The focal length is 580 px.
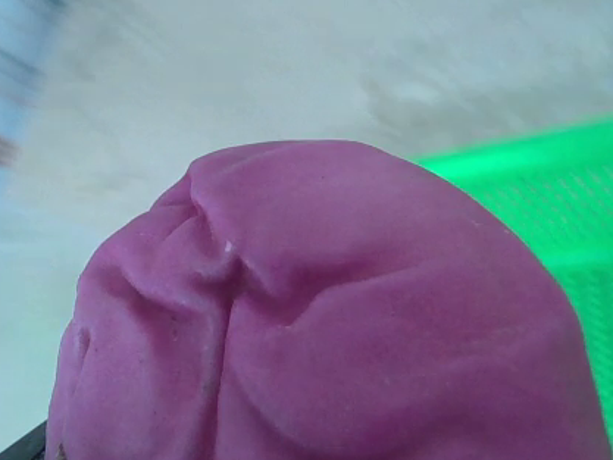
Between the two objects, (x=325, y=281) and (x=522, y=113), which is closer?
(x=325, y=281)

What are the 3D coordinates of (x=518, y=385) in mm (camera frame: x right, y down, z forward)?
(23, 17, 64)

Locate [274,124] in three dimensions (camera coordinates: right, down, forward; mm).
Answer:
(-28, -90, 496)

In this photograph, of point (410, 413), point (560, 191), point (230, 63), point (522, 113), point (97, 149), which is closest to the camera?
point (410, 413)

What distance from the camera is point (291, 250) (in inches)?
2.83

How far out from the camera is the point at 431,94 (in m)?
0.431

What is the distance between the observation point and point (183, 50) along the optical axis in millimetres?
586

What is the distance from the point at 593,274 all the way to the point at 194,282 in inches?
12.57

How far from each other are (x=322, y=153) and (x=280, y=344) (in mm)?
31

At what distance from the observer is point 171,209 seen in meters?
0.088

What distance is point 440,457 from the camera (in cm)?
6.1

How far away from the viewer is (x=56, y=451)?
72 mm

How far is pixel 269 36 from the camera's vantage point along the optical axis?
20.94 inches

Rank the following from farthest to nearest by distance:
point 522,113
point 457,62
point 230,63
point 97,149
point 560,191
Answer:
point 97,149 → point 230,63 → point 457,62 → point 522,113 → point 560,191

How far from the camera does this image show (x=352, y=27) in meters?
0.488

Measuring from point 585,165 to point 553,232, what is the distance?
62 millimetres

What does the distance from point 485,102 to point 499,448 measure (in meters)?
0.379

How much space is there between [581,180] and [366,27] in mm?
253

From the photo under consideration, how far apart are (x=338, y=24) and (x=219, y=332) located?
46.5 cm

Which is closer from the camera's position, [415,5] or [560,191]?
[560,191]

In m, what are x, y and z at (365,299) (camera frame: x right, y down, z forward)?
(0.007, 0.008, 0.068)

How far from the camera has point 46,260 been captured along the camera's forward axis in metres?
0.590

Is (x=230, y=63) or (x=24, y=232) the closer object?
(x=230, y=63)
